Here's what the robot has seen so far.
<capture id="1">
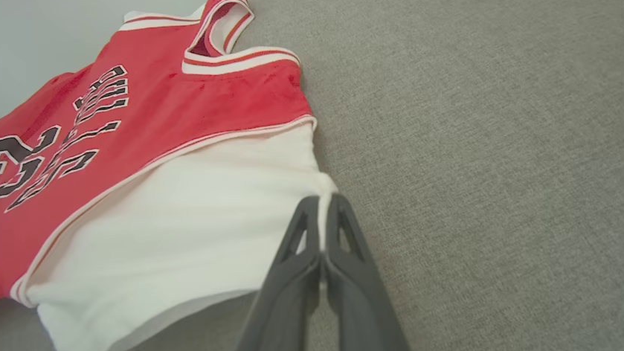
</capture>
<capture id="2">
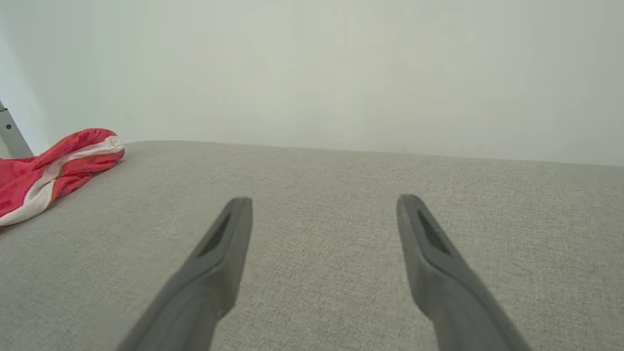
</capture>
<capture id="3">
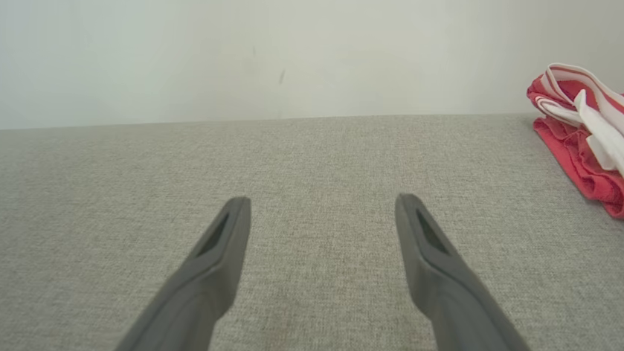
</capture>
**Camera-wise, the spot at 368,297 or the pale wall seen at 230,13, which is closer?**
The spot at 368,297.

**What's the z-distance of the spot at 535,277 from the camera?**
14.7 cm.

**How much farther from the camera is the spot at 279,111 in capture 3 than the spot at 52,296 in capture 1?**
37.0 cm.

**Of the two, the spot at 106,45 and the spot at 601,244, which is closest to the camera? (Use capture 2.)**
The spot at 601,244.

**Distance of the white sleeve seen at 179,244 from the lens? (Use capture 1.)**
16.0 cm.

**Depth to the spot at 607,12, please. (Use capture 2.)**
36.1 cm.

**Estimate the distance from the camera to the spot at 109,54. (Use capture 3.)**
52.5 cm.

